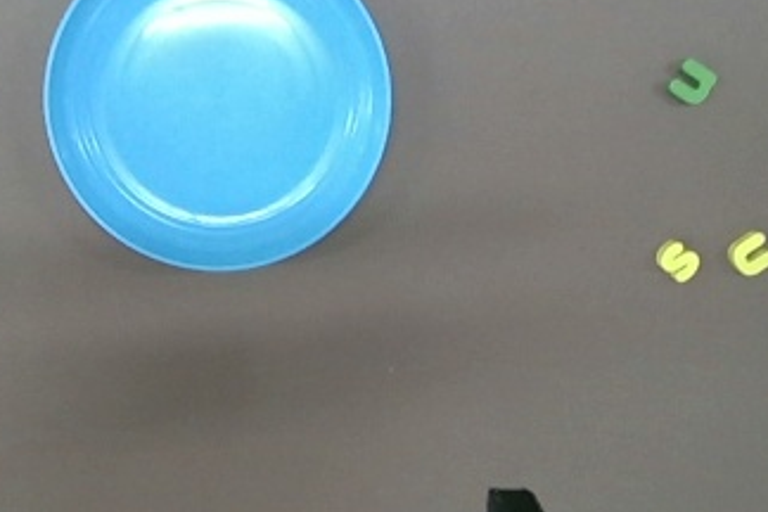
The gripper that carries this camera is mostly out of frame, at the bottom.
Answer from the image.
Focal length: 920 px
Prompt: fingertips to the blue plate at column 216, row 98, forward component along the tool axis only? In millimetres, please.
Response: 384mm

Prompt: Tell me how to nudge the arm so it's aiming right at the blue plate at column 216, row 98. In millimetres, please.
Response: Left by 25mm, then up by 66mm

